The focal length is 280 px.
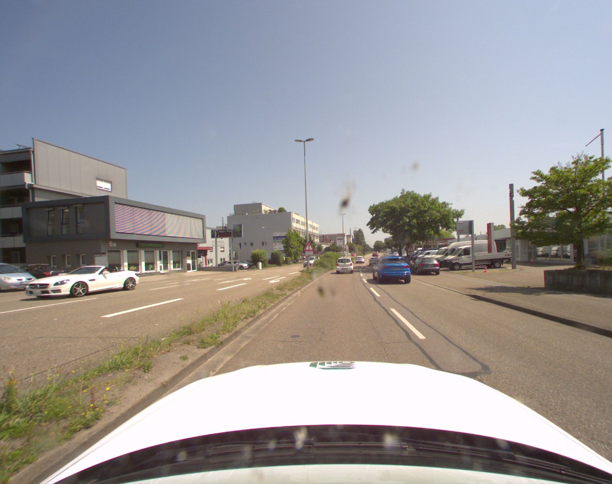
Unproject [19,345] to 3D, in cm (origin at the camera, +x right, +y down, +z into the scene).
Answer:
(-503, 181, 525)

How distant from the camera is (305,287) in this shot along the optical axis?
14.9 meters

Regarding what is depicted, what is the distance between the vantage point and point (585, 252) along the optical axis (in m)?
10.4

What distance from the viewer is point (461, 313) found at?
274 inches

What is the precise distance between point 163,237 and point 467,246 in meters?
31.4

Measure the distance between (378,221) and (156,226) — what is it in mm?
25463

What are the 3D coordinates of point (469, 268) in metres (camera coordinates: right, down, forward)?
(16.83, 2.64, 26.99)

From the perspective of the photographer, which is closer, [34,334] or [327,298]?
[34,334]

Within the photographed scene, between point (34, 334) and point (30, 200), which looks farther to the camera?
point (30, 200)

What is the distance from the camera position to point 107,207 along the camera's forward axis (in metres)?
25.9

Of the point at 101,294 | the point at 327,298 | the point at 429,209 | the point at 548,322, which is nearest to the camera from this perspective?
the point at 548,322

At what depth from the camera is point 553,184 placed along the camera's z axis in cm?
1079

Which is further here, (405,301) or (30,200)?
(30,200)

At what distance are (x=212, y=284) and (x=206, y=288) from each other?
270 centimetres

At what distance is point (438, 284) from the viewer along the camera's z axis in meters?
14.5

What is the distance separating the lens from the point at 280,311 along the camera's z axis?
8138mm

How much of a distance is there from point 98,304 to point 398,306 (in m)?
9.79

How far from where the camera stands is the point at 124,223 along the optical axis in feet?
89.3

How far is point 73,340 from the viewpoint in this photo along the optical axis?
17.6ft

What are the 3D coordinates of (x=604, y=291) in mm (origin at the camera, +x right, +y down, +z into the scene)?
(10506, 1692, 8797)

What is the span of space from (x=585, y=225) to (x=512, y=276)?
7328 millimetres

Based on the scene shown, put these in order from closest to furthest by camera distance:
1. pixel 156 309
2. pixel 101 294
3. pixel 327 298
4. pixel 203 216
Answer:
pixel 156 309, pixel 327 298, pixel 101 294, pixel 203 216

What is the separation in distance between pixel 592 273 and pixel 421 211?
16535 millimetres
